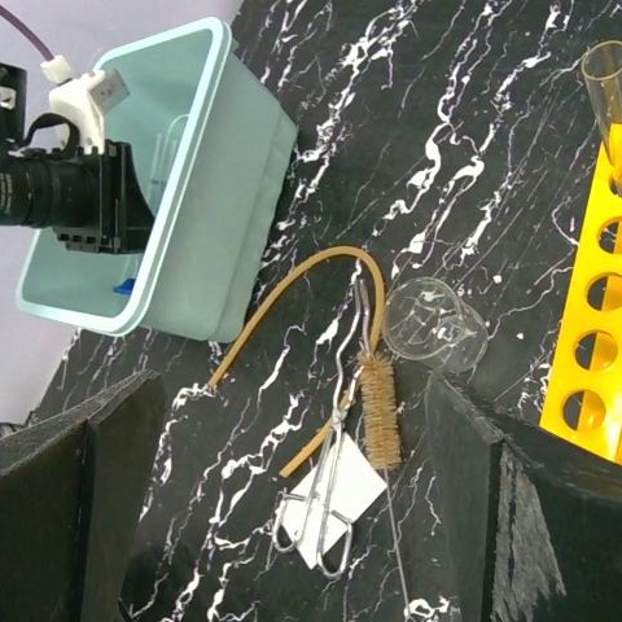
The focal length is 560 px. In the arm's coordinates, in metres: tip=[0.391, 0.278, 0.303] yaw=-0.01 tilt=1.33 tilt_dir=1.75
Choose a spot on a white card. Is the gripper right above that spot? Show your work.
White card: at (359, 485)
Spot straight below the gripper: (562, 476)
Offset right in the picture ≈ -0.153 m
Offset up in the picture ≈ 0.005 m
Picture right, in the arm's axes = (cos(yaw), sin(yaw)) = (cos(-0.01), sin(-0.01)) = (1.000, -0.010)
Picture up, in the arm's axes = (-sin(yaw), cos(yaw)) = (0.010, 1.000)
Move = offset right × picture right + offset up × picture up = -0.153 × (1.000, -0.010) + 0.005 × (0.010, 1.000) = (-0.153, 0.007) m
New position = tip + move = (0.391, 0.278) + (-0.153, 0.007) = (0.238, 0.285) m
Length of the move = √((-0.153)² + 0.007²) = 0.153 m
Lined up (within 0.02 m)? 0.153 ≥ 0.02, so no
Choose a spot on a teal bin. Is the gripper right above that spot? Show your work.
Teal bin: at (207, 128)
Spot straight below the gripper: (562, 476)
Offset right in the picture ≈ -0.206 m
Offset up in the picture ≈ 0.289 m
Picture right, in the arm's axes = (cos(yaw), sin(yaw)) = (cos(-0.01), sin(-0.01)) = (1.000, -0.010)
Picture up, in the arm's axes = (-sin(yaw), cos(yaw)) = (0.010, 1.000)
Move = offset right × picture right + offset up × picture up = -0.206 × (1.000, -0.010) + 0.289 × (0.010, 1.000) = (-0.203, 0.291) m
New position = tip + move = (0.391, 0.278) + (-0.203, 0.291) = (0.188, 0.569) m
Length of the move = √((-0.203)² + 0.291²) = 0.355 m
Lined up (within 0.02 m)? 0.355 ≥ 0.02, so no
